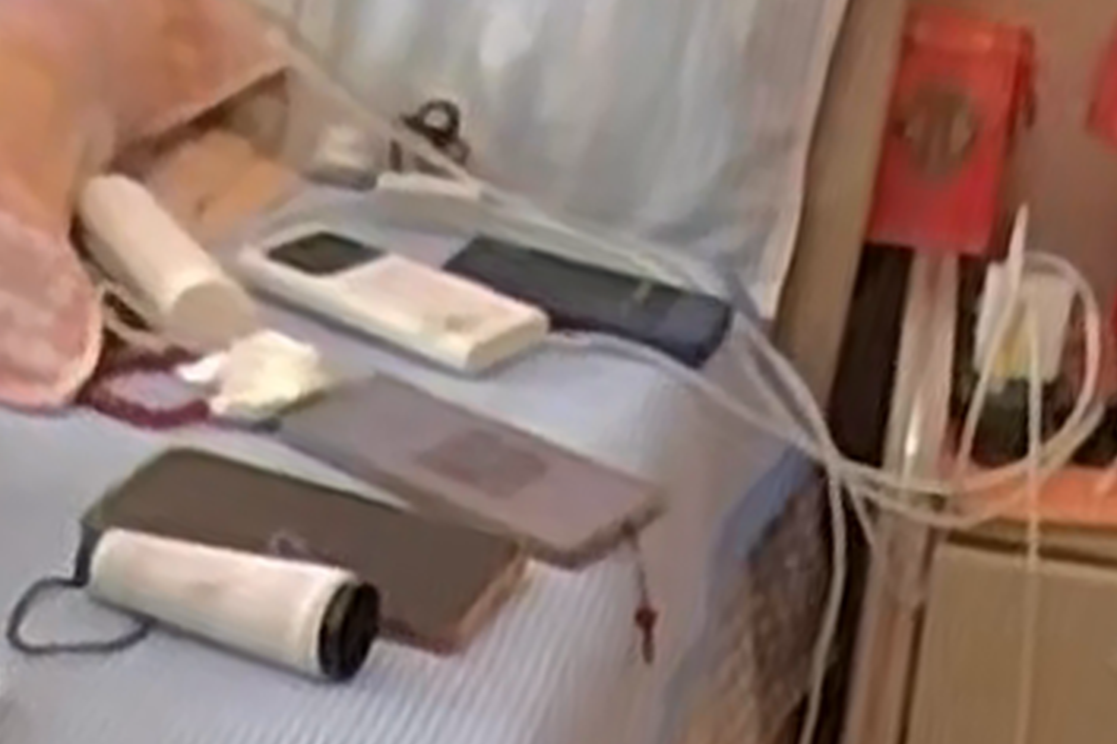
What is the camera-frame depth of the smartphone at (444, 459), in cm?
96.9
